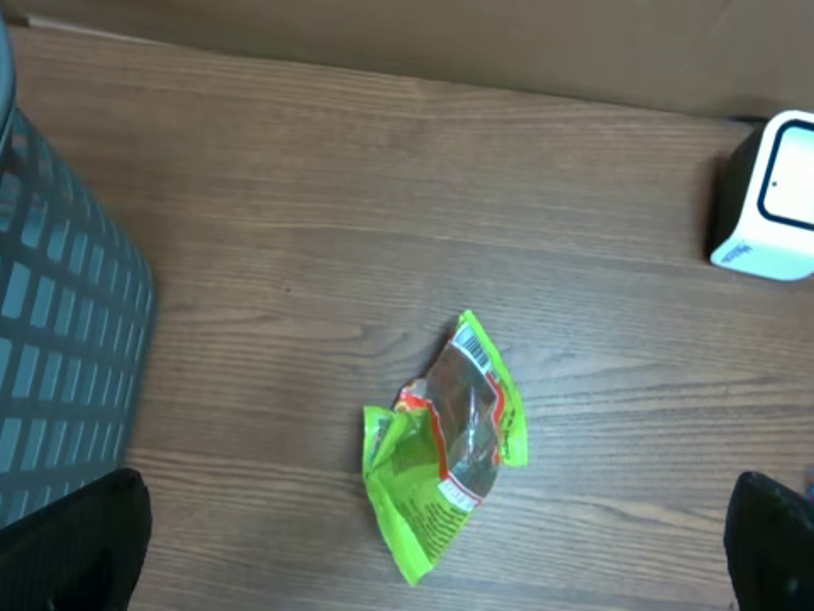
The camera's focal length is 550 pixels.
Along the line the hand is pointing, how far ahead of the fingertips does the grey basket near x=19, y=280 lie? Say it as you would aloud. seven inches
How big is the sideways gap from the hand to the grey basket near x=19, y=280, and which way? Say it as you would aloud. left by eight inches
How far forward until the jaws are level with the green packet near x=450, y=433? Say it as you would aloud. ten inches
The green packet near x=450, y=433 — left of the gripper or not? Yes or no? no
